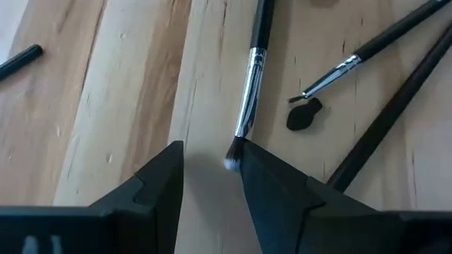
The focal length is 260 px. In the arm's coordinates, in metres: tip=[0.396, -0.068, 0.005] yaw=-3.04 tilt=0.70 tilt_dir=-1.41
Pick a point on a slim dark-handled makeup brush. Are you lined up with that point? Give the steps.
Slim dark-handled makeup brush: pixel (423, 12)
Where the gripper would land if lowered vertically: (217, 155)
Offset right in the image ≈ 0.093 m
Offset up in the image ≈ 0.061 m
Image right, in the arm's axes = (cos(yaw), sin(yaw)) = (cos(-3.04), sin(-3.04)) = (-0.995, -0.101)
Image up, in the arm's axes = (-sin(yaw), cos(yaw)) = (0.101, -0.995)
Move = offset right · image right + offset up · image up = 0.093 · (-0.995, -0.101) + 0.061 · (0.101, -0.995) = (-0.086, -0.070) m
Target = tip + move = (0.396, -0.068) + (-0.086, -0.070) = (0.310, -0.138) m
Distance to move = √((-0.086)² + (-0.070)²) = 0.111 m
Lined up (within 0.02 m)? 0.111 ≥ 0.02, so no
